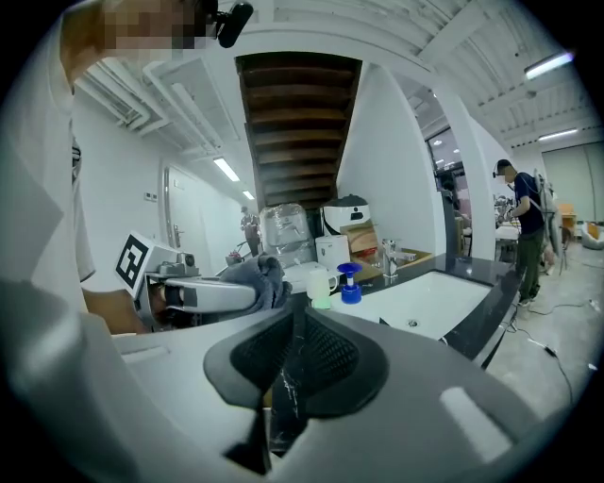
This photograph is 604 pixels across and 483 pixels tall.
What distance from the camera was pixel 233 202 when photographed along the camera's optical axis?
4163 millimetres

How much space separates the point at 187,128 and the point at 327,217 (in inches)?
87.71

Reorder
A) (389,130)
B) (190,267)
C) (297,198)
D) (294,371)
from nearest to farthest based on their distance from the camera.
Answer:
(190,267), (294,371), (389,130), (297,198)

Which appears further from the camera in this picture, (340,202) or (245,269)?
(340,202)

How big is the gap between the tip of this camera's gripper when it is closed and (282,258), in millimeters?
1410

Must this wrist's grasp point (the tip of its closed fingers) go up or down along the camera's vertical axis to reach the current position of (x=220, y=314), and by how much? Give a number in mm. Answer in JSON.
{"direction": "down", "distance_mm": 27}

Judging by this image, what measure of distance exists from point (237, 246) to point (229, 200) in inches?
60.82

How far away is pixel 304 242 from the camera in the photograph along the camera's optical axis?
60.65 inches

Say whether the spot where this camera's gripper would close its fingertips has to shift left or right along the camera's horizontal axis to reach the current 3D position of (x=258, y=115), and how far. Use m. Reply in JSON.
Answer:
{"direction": "left", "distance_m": 0.462}

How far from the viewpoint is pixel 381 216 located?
4.706 ft

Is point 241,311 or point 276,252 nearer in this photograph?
point 241,311

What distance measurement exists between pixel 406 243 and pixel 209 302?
58.95 inches

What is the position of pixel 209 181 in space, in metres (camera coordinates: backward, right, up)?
(-2.800, -2.045, 1.300)

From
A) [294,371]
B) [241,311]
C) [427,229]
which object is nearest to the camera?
[241,311]

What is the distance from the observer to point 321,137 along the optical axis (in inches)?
62.79

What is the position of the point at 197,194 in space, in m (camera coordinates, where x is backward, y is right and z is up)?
(-2.285, -1.923, 0.828)

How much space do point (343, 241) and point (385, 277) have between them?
65.1 centimetres

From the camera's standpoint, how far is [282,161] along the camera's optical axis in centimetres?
184.3

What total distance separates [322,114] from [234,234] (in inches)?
144.42

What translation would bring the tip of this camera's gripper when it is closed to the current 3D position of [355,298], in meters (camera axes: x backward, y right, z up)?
(-0.084, 0.087, -0.034)

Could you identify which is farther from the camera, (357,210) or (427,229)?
(357,210)

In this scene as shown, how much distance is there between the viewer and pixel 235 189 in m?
3.877

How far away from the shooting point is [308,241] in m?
1.555

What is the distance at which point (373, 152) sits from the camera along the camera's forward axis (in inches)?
52.30

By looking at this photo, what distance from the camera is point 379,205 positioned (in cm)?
142.7

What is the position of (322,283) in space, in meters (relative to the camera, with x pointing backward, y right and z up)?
(-0.487, 0.078, -0.158)

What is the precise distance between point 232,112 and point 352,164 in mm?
1693
